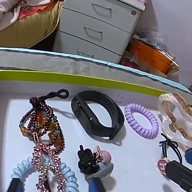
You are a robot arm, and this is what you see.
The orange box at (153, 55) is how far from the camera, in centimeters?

115.1 centimeters

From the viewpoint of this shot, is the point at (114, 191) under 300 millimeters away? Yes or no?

Yes

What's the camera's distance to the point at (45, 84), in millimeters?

200 millimeters

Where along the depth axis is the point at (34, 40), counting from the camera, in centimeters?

83.2 centimeters

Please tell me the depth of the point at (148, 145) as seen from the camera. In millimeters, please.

215 millimeters

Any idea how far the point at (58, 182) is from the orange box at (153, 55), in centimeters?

114.9 centimeters

